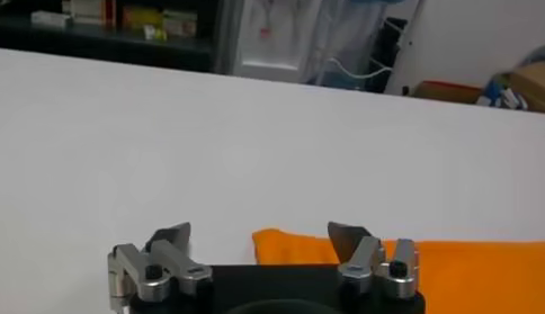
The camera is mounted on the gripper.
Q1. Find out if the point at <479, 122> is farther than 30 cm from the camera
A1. yes

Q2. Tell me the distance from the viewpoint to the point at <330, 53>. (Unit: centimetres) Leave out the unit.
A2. 186.9

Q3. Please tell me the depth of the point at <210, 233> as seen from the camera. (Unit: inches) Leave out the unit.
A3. 9.5

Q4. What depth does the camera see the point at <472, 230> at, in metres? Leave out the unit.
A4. 0.305

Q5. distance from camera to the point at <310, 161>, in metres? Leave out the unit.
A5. 0.336

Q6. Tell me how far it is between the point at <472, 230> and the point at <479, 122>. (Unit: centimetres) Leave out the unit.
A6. 24.8

